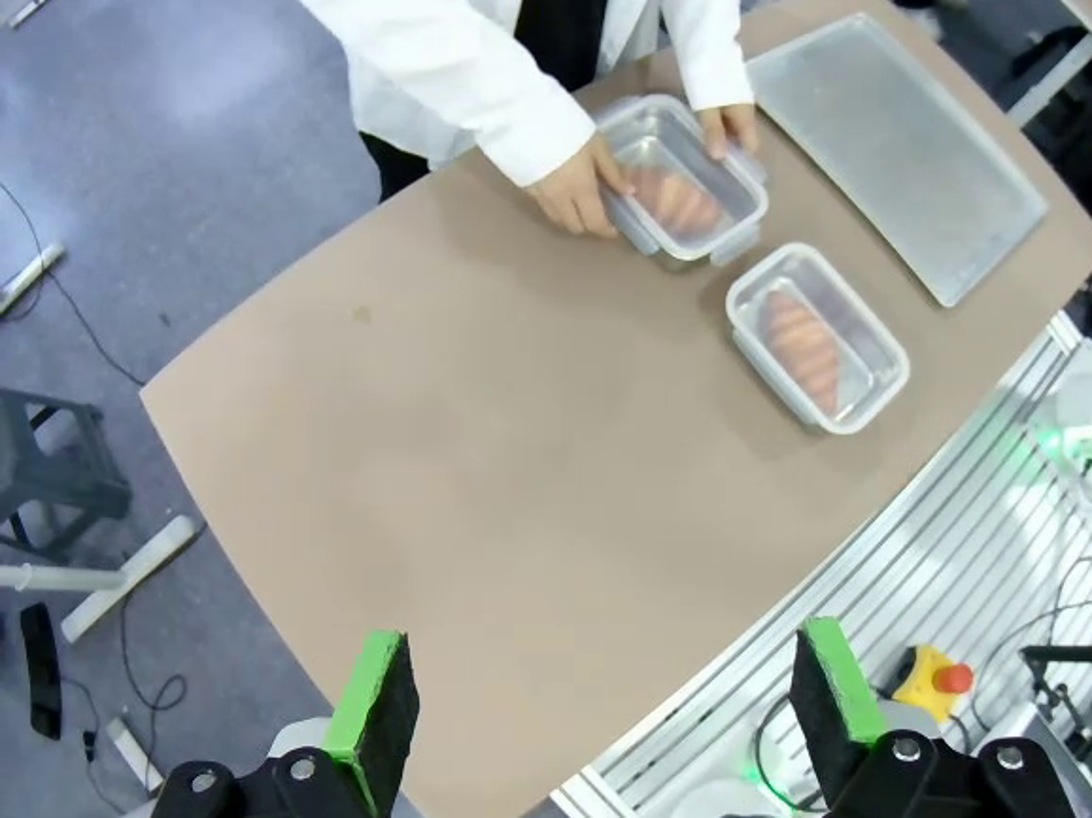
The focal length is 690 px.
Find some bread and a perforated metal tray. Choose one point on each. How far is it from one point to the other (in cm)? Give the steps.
Bread: pixel (800, 339), depth ≈ 69.2 cm
Perforated metal tray: pixel (841, 87), depth ≈ 80.8 cm
Gap across the image ≈ 39.8 cm
Depth gap = 80.8 - 69.2 = 11.6 cm
Total distance = sqrt(gap across the image^2 + depth gap^2) = sqrt(39.8^2 + 11.6^2) = 41.5 cm
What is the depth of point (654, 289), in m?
0.71
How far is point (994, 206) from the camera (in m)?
0.80
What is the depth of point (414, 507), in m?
0.64
